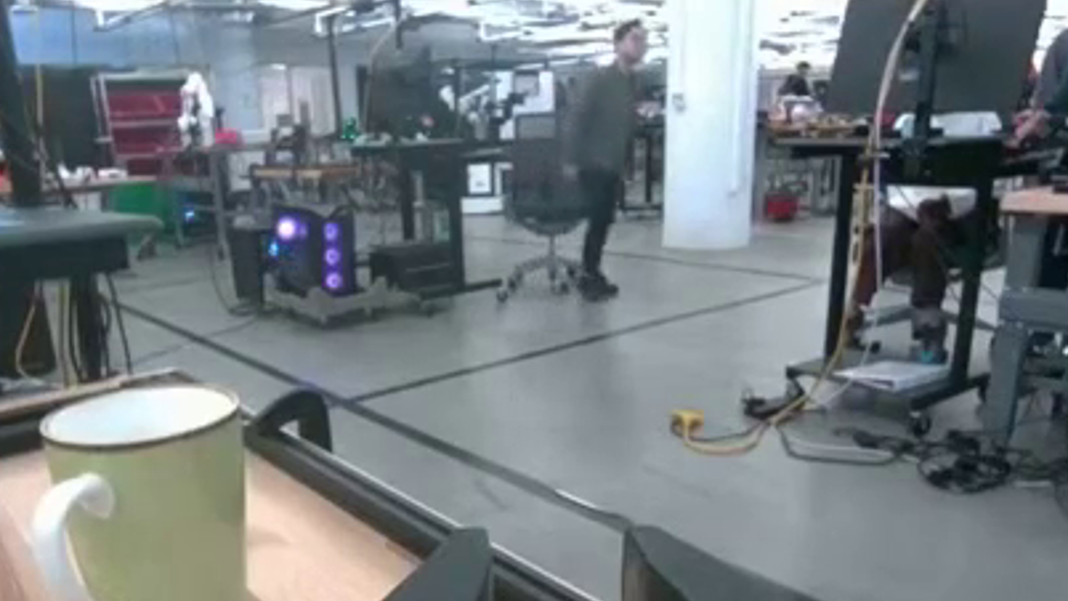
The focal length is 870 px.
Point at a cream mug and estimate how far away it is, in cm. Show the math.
Position in the image: (142, 506)
Edges: (32, 522), (242, 518)
Size in the image = sqrt((242 - 32)^2 + (522 - 518)^2) = 210 px
True size ≈ 9.6 cm
Distance = focal length * true size / size in the image = 870 * 9.6 / 210 = 39.8 cm
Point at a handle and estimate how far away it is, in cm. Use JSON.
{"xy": [83, 493], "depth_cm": 38.5}
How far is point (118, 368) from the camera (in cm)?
163.7
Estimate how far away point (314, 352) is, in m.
4.127
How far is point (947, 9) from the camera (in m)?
2.681
